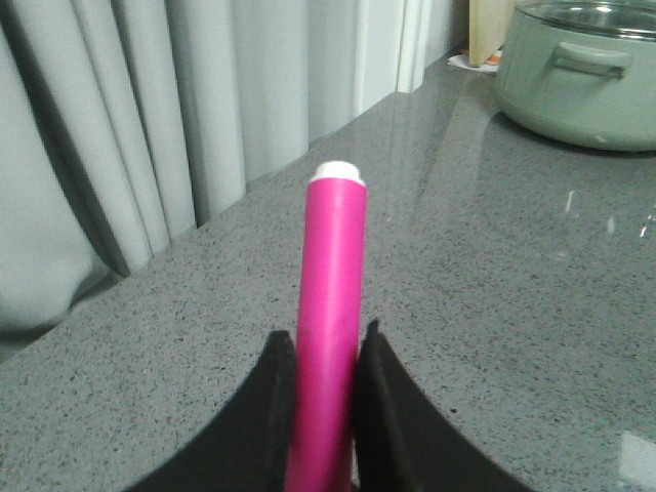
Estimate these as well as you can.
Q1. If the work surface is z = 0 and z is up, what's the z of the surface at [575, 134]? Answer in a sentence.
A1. Its height is 0.024 m.

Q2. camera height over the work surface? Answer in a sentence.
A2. The camera is at 0.253 m.

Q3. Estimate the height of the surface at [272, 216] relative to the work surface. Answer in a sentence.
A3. Its height is 0.000 m.

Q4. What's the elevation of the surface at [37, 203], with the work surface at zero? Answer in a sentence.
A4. It's 0.070 m up.

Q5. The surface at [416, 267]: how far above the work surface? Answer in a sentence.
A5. It's 0.000 m up.

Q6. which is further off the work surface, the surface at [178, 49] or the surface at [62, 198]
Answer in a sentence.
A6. The surface at [178, 49] is higher.

